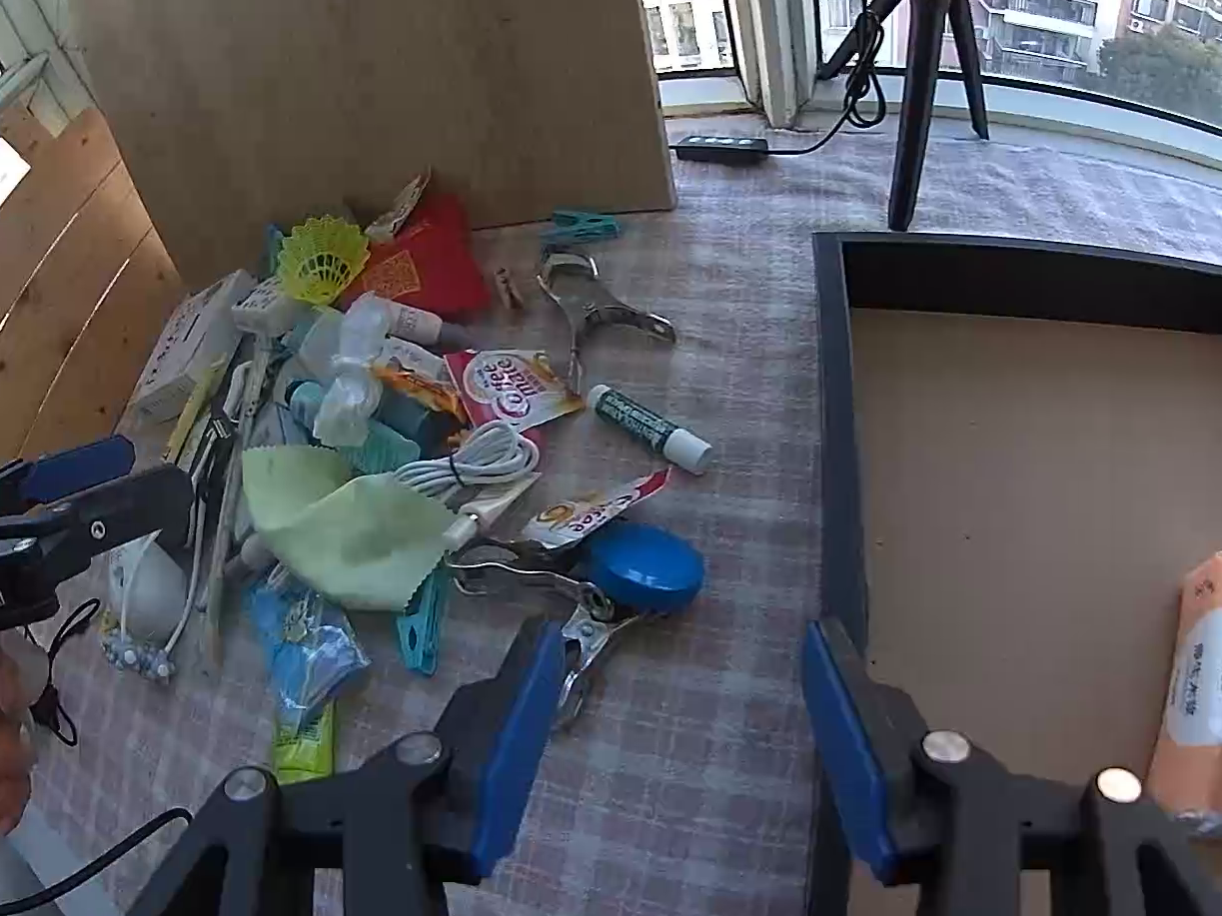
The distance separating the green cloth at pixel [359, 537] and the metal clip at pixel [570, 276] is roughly 204 millimeters.
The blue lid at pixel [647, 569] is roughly 47 millimeters across.
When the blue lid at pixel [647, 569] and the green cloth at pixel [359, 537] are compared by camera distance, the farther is the green cloth.
